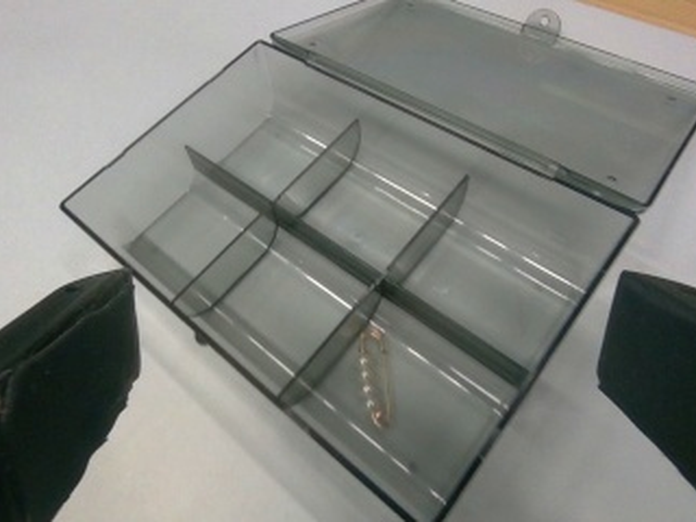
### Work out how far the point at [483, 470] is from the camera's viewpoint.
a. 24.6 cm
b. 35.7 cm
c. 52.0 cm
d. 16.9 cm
d. 16.9 cm

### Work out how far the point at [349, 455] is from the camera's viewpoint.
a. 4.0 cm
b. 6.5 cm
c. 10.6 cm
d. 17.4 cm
d. 17.4 cm

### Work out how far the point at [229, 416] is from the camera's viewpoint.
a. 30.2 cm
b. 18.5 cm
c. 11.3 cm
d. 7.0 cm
b. 18.5 cm

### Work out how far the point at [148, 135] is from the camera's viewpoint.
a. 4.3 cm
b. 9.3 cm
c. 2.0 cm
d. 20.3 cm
d. 20.3 cm

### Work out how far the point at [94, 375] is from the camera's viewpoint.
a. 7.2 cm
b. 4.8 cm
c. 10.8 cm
a. 7.2 cm

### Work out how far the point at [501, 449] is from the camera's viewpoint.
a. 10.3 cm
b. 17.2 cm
b. 17.2 cm

